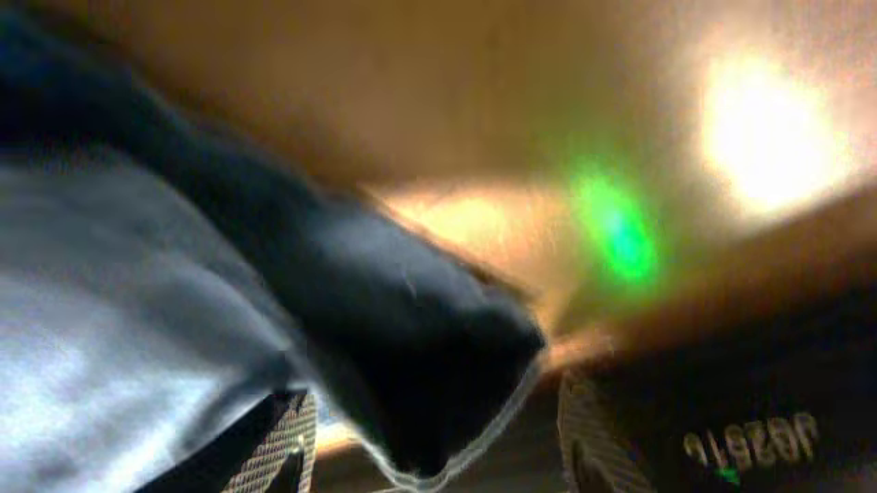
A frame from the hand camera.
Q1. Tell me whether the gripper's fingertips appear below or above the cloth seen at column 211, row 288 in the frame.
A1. In the frame, the gripper's fingertips are below the cloth seen at column 211, row 288.

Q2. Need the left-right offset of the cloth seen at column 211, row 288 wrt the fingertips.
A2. Just about 3.6 centimetres to the left.

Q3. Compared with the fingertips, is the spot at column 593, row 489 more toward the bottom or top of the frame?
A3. The spot at column 593, row 489 is nearer the bottom of the frame than the fingertips.

